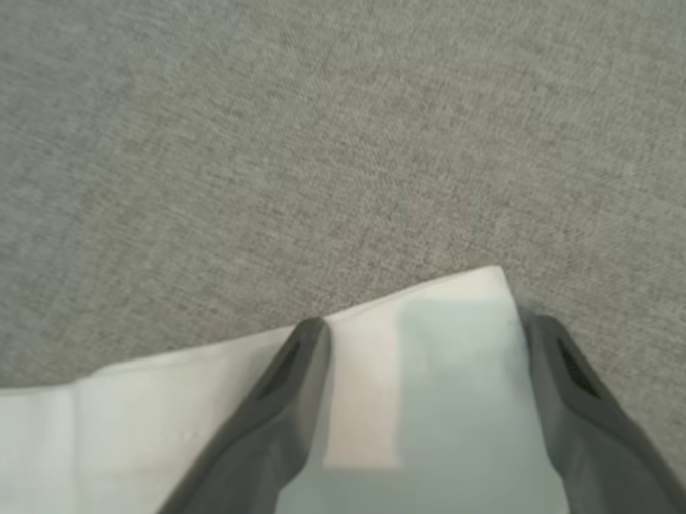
Operator: Less than 2 inches between the lens and the spot at pixel x=661, y=420? (Y/N)
Robot: N
Operator: Estimate depth: the spot at pixel x=369, y=277. Report lengths in inches. Reply in plain English.
Robot: It's about 4 inches away.
Operator: As seen in the photo, which lies farther from the camera: the spot at pixel x=287, y=414 or the spot at pixel x=212, y=147? Reply in plain English.
Robot: The spot at pixel x=212, y=147 lies farther out.
Operator: Depth estimate for the spot at pixel x=610, y=236, please. Report lengths in inches. Reply in plain English.
Robot: Roughly 4 inches from the viewpoint.
Operator: Is the spot at pixel x=8, y=21 nearer than 10 inches to the camera or not? (Y/N)
Robot: Y
Operator: What's the z-distance of the spot at pixel x=9, y=438 from the camera (inches)? Reply in plain English.
Robot: Close to 4 inches.
